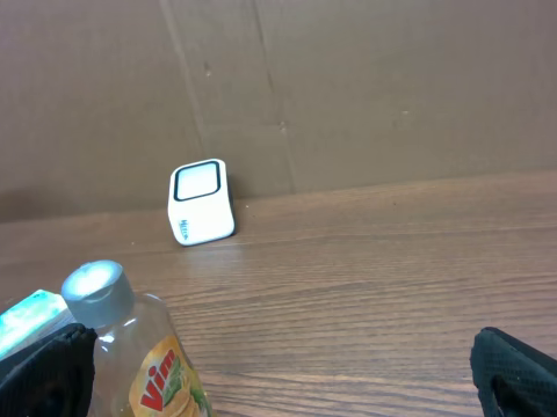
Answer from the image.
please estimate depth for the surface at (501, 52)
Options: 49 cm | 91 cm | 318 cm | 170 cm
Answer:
49 cm
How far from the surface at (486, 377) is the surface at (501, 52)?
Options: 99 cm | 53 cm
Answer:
53 cm
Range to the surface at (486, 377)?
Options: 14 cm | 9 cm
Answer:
9 cm
